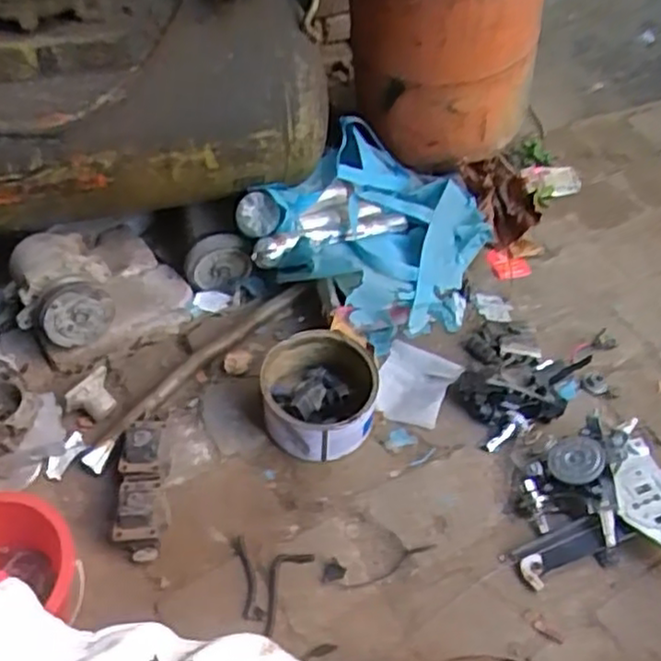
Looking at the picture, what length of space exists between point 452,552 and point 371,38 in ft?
2.718

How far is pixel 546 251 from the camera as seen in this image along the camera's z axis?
3.979 feet

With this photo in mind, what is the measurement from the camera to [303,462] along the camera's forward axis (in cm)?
94.5

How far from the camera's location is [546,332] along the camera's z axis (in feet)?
3.604

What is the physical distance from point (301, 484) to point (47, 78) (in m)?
0.595

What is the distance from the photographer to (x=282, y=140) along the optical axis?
3.344 feet

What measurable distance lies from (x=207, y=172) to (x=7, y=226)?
0.281m

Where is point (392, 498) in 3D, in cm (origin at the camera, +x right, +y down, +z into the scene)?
(8.1, 21.8, 91.8)

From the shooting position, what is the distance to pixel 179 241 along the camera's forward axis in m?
1.243

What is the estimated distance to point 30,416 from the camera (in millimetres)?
871

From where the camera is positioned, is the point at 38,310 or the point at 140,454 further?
the point at 38,310

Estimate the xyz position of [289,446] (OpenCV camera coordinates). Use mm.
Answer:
(-55, 156, 948)

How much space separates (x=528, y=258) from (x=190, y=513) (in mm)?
696

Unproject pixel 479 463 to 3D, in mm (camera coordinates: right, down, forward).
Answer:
(201, 180, 955)

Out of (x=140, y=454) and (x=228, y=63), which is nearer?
(x=140, y=454)

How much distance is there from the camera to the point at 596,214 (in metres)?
1.289

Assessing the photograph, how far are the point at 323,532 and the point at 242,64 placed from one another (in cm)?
65.2

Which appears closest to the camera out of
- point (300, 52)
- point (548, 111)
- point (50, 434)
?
point (50, 434)

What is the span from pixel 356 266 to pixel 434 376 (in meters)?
0.197

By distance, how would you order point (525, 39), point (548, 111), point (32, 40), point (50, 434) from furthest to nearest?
point (548, 111) → point (525, 39) → point (50, 434) → point (32, 40)

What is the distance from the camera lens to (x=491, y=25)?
43.59 inches

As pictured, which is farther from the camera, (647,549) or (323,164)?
(323,164)

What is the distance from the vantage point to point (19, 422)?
861 millimetres
